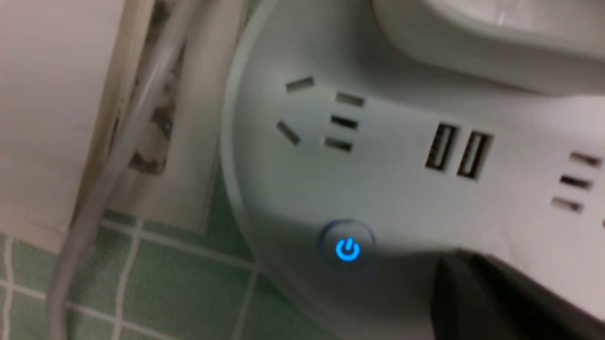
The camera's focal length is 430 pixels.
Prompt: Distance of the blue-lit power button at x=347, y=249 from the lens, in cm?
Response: Around 14.4 centimeters.

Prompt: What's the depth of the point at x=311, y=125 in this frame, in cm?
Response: About 13.8 centimeters.

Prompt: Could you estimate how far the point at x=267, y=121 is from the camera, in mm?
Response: The depth is 139 millimeters.

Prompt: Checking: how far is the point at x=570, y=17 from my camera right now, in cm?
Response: 12.6 centimeters.

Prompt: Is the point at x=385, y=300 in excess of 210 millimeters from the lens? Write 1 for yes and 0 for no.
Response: 0

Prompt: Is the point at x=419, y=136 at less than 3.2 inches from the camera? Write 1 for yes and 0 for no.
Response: 0

